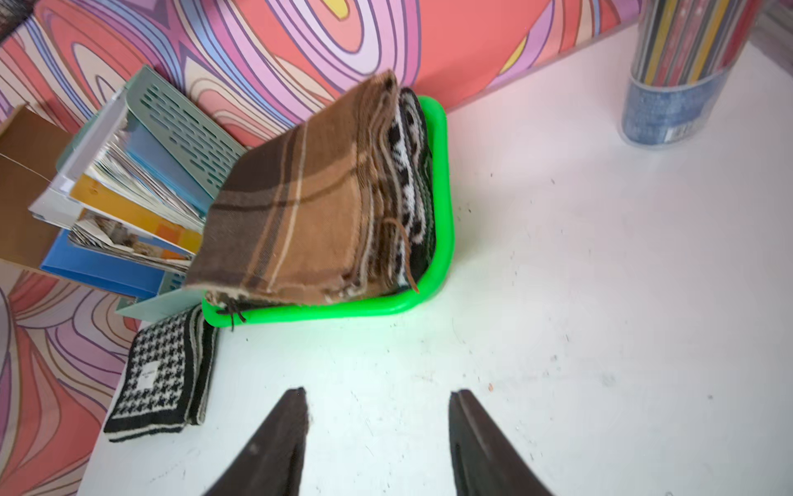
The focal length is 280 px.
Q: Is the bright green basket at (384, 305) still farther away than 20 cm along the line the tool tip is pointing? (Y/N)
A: N
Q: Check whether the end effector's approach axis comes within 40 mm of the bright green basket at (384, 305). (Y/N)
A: N
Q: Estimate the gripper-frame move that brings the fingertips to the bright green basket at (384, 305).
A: 0.1 cm left; 7.2 cm down; 14.5 cm forward
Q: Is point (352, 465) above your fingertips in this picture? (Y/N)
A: N
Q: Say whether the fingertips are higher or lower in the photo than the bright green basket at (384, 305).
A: lower
